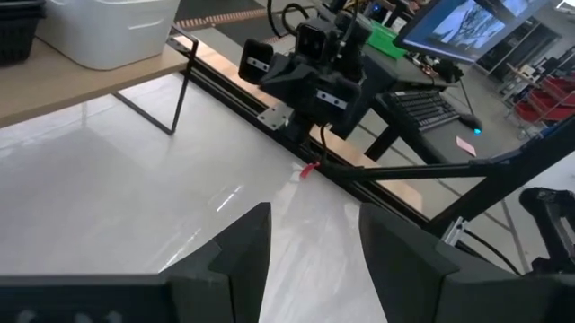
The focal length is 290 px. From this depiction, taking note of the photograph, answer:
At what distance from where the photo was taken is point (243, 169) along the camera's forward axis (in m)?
0.539

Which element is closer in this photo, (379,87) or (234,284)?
(234,284)

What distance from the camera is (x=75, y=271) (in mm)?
318

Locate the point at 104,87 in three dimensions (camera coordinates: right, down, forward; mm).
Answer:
(-201, -84, 312)

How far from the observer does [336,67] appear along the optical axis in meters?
0.454

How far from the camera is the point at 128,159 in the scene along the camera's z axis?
1.461 ft

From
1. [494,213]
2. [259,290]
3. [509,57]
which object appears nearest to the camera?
[259,290]

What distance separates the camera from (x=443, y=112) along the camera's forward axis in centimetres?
110.8

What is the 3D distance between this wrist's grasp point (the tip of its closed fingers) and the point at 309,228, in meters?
0.414

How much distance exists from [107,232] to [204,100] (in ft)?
1.151

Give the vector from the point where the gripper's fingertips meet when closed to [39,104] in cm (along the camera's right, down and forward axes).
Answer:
(-23.9, -7.4, 15.3)

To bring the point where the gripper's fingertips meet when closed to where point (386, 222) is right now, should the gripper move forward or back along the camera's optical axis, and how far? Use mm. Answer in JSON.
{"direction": "back", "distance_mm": 24}

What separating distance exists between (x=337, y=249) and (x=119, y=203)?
1.142ft

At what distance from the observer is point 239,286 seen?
0.209 ft

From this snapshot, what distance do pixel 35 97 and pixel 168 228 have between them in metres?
0.212

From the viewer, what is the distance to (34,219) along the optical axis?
334 mm

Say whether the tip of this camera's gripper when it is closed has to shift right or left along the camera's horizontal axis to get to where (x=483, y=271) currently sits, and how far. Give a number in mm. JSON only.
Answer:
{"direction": "right", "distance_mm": 30}

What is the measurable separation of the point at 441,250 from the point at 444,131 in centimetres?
107.3

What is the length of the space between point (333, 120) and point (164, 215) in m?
0.271

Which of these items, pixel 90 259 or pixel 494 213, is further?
pixel 494 213

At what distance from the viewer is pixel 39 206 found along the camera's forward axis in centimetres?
34.6

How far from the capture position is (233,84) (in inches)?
26.87

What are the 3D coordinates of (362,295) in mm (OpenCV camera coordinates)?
(116, 211, 464)

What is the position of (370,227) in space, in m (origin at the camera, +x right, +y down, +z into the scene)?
(0.026, 0.020, 0.093)

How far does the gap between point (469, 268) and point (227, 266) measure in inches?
1.98

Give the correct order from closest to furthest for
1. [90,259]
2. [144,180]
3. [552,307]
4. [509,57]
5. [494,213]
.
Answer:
[552,307] < [90,259] < [144,180] < [494,213] < [509,57]

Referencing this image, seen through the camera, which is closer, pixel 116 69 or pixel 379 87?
pixel 116 69
